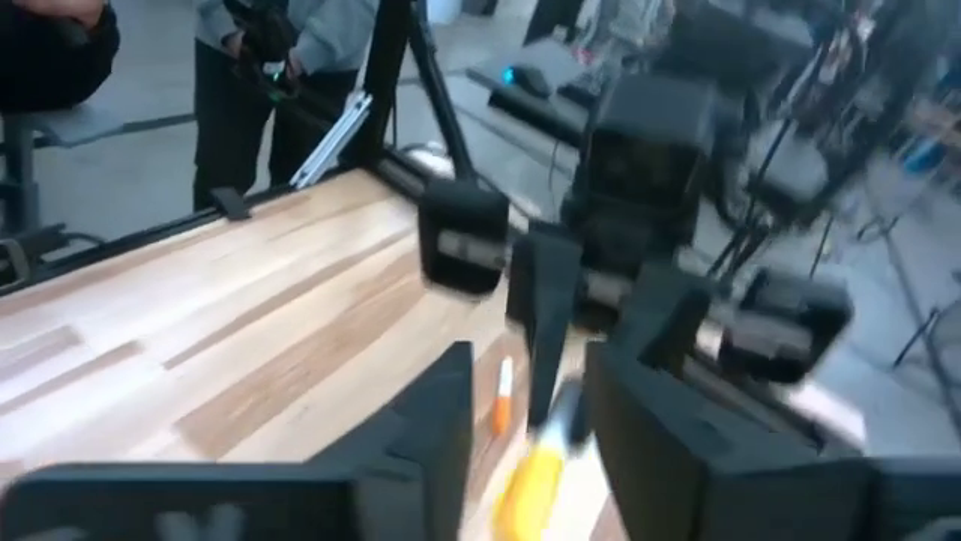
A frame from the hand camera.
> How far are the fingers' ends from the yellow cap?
0.05 m
